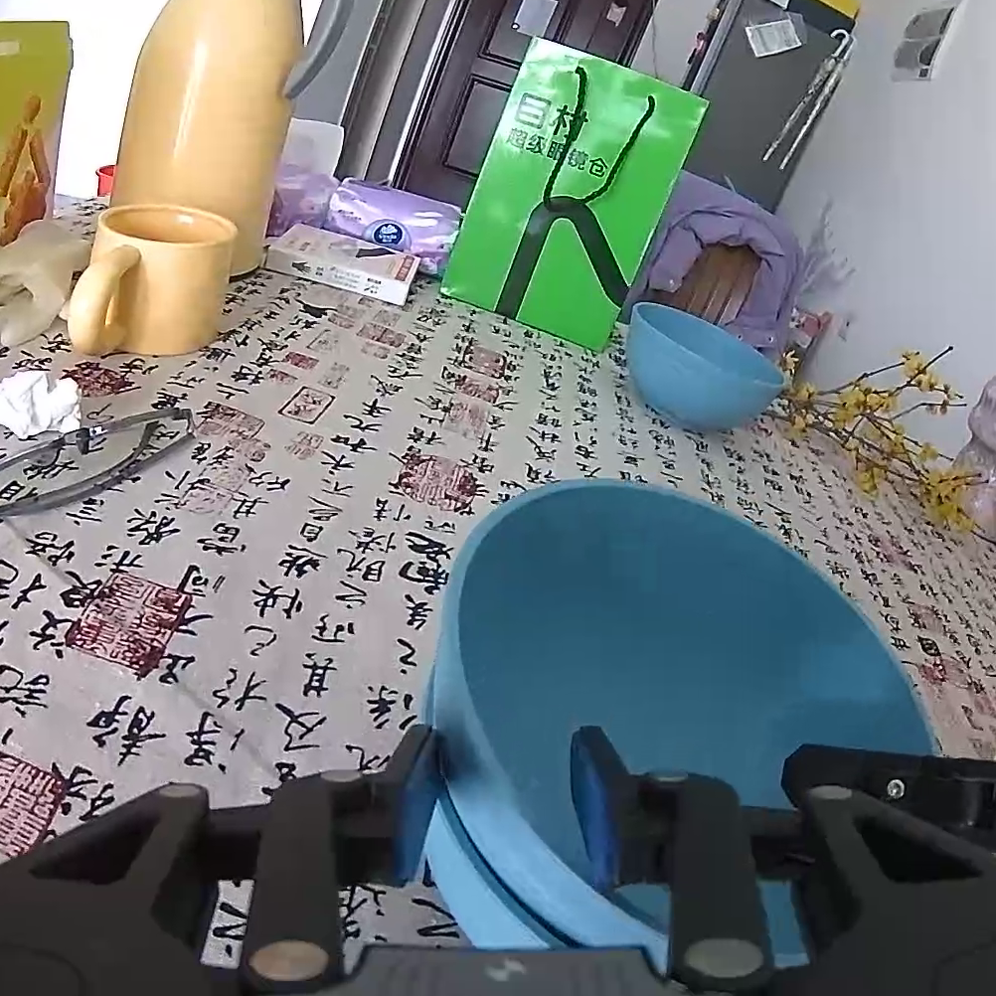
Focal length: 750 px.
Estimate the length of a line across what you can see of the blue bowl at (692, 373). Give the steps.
Real span ≈ 12.9 cm
Edge pixels: (629, 331), (759, 414)
Span in the image = √((759 − 629)² + (414 − 331)²) = 154 px
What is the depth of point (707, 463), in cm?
57.1
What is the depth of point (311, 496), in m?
0.361
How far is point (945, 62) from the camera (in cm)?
158.5
